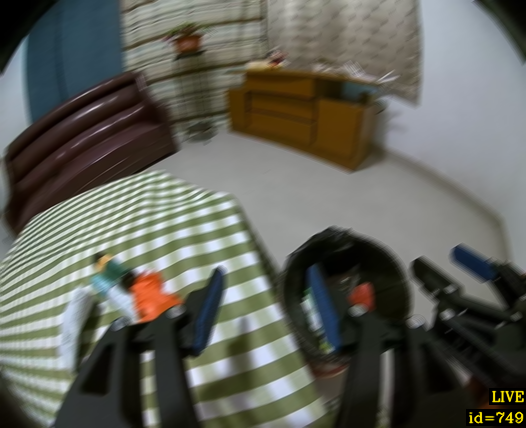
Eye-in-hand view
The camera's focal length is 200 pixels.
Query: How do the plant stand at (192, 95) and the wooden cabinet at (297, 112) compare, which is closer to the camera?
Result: the wooden cabinet
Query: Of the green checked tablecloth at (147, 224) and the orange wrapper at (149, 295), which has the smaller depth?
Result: the orange wrapper
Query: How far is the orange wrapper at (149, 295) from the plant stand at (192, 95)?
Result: 201.0 centimeters
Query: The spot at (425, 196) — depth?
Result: 108.8 centimeters
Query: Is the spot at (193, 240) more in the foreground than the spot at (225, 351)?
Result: no
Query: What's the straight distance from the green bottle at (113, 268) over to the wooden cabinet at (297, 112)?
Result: 140.5 centimeters
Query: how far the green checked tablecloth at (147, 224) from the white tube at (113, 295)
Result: 9.9 centimeters
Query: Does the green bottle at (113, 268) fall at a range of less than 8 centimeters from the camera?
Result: no
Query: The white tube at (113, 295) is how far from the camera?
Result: 13.9 centimeters
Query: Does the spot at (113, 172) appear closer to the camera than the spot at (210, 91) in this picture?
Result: yes
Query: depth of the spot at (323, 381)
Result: 44.7 centimeters
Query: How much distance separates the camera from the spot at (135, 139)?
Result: 129.0 centimeters
